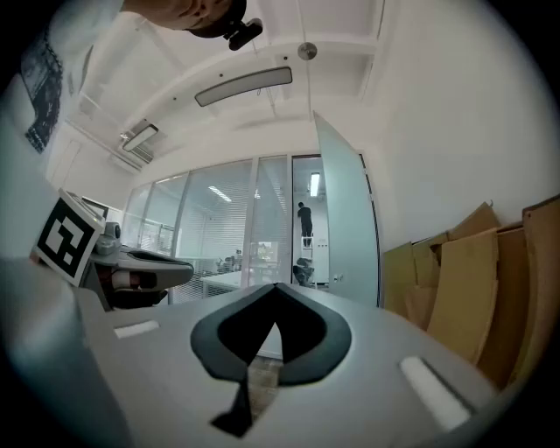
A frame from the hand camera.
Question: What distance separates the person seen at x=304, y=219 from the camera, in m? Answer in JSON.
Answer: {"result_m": 1.29}

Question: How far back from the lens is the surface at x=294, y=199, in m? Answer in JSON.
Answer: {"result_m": 1.36}

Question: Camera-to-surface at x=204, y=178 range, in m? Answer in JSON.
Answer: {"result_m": 1.62}

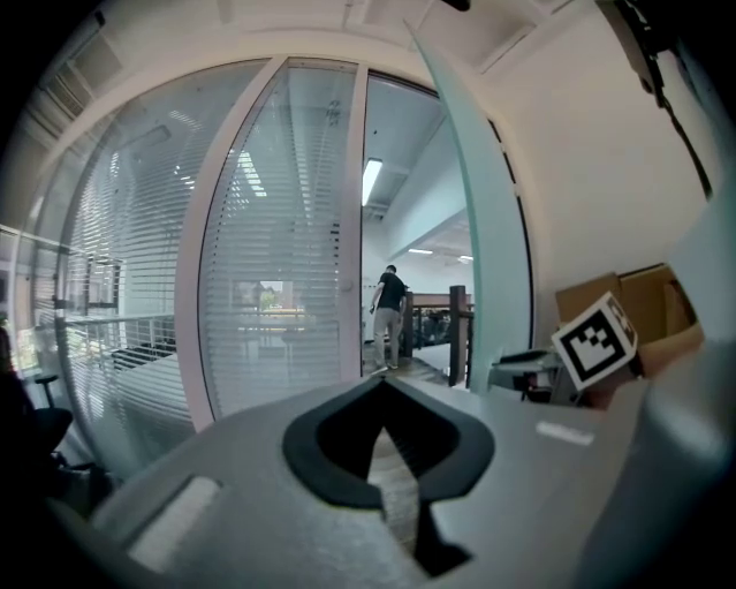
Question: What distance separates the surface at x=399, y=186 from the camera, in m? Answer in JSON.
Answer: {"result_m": 3.15}

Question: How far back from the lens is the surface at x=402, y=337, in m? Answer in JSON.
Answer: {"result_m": 3.13}

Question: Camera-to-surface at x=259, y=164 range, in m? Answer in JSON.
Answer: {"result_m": 0.37}

